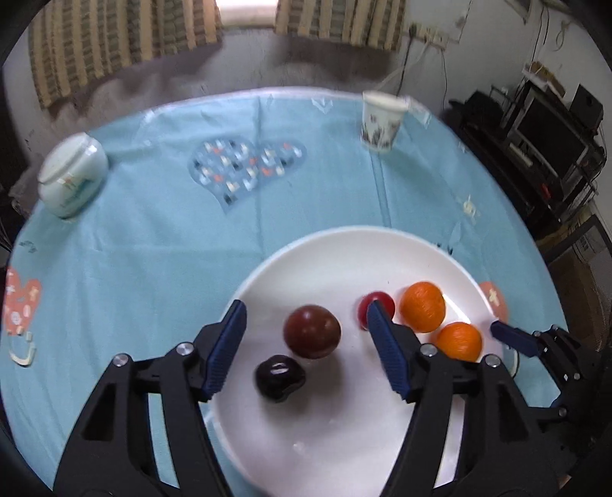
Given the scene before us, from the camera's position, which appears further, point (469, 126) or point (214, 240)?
point (469, 126)

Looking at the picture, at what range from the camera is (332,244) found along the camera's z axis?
0.203 meters

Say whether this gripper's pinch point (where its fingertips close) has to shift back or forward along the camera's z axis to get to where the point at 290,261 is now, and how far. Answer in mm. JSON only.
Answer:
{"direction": "forward", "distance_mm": 59}

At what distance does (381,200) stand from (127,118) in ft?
1.820

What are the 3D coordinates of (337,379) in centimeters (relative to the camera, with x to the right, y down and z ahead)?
(2.5, 10.8, 16.2)

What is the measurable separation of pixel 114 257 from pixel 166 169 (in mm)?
145

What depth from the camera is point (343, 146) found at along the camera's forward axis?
1.094ft

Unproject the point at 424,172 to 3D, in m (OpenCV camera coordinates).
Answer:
(0.183, -0.108, 0.321)

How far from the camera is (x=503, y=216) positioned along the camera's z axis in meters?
0.273

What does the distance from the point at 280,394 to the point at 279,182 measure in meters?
0.231

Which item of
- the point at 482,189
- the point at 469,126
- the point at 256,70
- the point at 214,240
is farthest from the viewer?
the point at 469,126

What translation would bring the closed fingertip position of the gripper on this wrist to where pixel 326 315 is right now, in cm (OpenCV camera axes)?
(1.4, 1.5, 2.6)

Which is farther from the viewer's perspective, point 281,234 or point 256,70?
point 256,70

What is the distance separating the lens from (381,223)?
258 millimetres

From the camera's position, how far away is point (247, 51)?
25.21 inches

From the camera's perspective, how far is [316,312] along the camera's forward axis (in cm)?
15.6

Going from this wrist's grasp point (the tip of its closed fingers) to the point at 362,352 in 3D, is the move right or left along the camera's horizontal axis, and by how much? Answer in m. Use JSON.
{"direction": "right", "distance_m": 0.047}

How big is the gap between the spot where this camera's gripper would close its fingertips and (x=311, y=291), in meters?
0.065

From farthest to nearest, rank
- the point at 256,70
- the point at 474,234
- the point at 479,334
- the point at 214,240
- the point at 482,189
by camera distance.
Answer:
the point at 256,70 > the point at 482,189 > the point at 474,234 > the point at 214,240 > the point at 479,334

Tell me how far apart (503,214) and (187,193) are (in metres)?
0.462

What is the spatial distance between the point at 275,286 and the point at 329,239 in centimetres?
6.0

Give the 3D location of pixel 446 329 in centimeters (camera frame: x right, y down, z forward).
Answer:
(11.7, 7.2, 16.1)

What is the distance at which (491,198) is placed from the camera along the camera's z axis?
0.963ft

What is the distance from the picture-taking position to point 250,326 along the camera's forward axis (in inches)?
6.53

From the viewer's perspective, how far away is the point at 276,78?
76.6 cm

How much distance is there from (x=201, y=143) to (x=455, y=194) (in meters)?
0.396

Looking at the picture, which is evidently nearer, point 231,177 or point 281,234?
point 281,234
